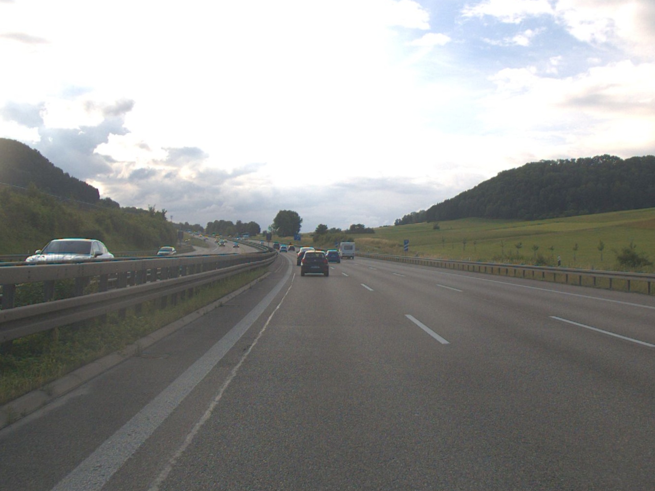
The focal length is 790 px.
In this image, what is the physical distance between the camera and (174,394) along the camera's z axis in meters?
8.27

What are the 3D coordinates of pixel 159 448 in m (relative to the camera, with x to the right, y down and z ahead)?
(-1.29, 1.48, 6.06)

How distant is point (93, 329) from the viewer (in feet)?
35.1

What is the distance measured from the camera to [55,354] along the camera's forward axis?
9.50 meters

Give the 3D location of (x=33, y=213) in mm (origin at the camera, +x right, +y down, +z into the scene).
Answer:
(-29722, -3068, 80531)

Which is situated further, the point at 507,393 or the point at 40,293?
the point at 40,293

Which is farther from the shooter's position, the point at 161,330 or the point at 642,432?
the point at 161,330

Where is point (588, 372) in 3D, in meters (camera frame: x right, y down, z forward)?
(3.37, 1.55, 10.09)

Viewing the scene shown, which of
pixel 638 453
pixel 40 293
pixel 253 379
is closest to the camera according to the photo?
pixel 638 453

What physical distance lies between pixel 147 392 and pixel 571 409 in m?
4.40

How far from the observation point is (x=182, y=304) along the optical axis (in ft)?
66.3

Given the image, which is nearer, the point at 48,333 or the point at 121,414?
the point at 121,414

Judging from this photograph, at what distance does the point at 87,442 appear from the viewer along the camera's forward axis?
626 centimetres

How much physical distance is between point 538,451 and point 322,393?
2961 millimetres

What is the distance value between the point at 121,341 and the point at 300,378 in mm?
3456

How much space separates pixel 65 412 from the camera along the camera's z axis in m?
7.29

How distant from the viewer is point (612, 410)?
7.59 metres

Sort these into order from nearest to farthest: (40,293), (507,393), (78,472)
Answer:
(78,472) → (507,393) → (40,293)

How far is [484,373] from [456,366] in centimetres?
60

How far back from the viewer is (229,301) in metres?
23.1

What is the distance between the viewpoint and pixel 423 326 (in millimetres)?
16035

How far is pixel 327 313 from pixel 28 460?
13.8 m

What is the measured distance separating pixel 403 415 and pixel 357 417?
18.1 inches
